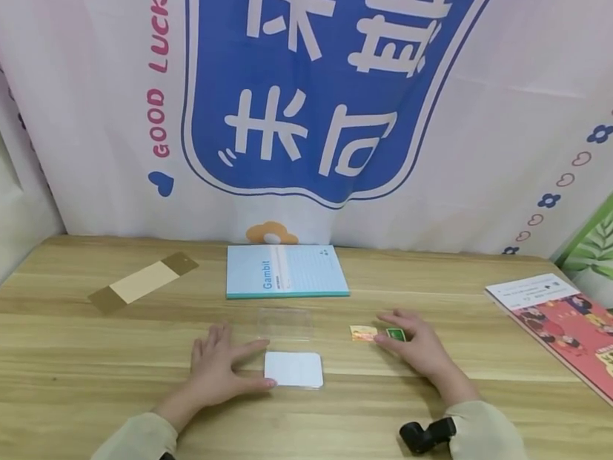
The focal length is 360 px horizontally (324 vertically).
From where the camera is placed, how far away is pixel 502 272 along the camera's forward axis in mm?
710

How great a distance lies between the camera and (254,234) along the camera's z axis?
0.687m

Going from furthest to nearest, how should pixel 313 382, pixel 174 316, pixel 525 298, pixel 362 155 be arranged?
pixel 525 298 > pixel 362 155 > pixel 174 316 > pixel 313 382

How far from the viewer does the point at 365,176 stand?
2.073ft

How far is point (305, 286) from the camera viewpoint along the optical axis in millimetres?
612

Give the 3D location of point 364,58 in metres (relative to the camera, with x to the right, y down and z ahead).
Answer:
(0.071, -0.238, 0.459)

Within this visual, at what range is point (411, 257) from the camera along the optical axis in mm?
720

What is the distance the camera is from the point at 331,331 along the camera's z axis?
1.782 ft

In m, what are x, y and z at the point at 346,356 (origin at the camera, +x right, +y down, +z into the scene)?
(0.056, 0.201, 0.510)

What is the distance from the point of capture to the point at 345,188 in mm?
639

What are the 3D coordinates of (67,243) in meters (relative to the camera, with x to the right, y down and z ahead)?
(-0.445, 0.028, 0.627)

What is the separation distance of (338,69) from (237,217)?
32.0 centimetres

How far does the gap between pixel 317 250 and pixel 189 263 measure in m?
0.244

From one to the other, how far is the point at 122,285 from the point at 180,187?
0.209 metres

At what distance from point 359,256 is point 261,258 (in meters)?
0.192

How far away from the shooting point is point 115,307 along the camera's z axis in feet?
1.724

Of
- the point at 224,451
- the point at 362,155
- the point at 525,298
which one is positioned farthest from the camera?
the point at 525,298

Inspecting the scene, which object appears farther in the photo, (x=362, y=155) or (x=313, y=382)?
(x=362, y=155)

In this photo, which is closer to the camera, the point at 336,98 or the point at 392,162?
the point at 336,98

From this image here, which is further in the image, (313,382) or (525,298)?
(525,298)

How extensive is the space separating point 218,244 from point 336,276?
23.3 cm

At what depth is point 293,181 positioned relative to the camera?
61.5 cm

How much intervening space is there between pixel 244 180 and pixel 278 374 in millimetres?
340
